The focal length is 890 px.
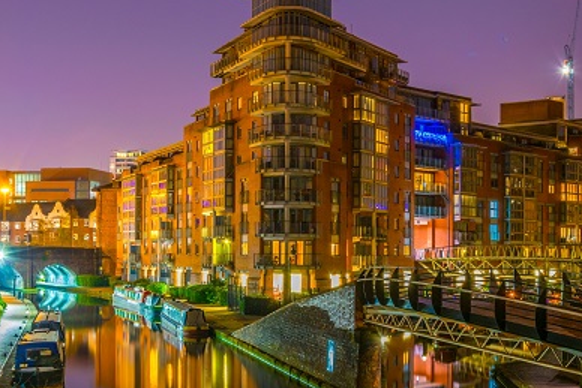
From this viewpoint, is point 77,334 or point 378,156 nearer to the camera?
point 77,334

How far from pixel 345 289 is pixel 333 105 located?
40.2m

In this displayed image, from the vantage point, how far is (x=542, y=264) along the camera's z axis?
229 ft

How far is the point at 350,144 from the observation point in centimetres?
7710

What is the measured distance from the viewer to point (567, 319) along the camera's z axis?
30041mm

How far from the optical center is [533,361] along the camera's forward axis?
83.9 feet

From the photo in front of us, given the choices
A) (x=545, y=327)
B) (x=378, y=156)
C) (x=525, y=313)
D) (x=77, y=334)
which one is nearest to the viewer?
(x=545, y=327)

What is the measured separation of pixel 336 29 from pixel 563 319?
49700 millimetres

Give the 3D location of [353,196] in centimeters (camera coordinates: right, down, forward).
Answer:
(530, 24, 7680)

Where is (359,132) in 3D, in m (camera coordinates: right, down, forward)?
(5.83, -5.29, 76.73)

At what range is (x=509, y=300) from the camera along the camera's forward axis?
2547cm

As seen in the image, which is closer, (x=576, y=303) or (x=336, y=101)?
(x=576, y=303)

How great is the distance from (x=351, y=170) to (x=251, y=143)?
30.8ft

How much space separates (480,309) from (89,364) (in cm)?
2668

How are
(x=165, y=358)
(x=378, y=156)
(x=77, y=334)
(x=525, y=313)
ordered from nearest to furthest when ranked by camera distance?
(x=525, y=313), (x=165, y=358), (x=77, y=334), (x=378, y=156)

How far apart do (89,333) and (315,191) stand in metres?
21.0

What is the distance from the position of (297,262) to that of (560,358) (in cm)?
4636

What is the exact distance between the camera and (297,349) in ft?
140

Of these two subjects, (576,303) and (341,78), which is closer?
(576,303)

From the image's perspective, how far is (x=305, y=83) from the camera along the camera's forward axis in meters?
72.0

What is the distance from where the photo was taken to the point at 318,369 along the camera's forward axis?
39.7 m

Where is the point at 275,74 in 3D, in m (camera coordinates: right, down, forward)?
(-1.27, -9.63, 71.16)

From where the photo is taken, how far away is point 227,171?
78660 millimetres
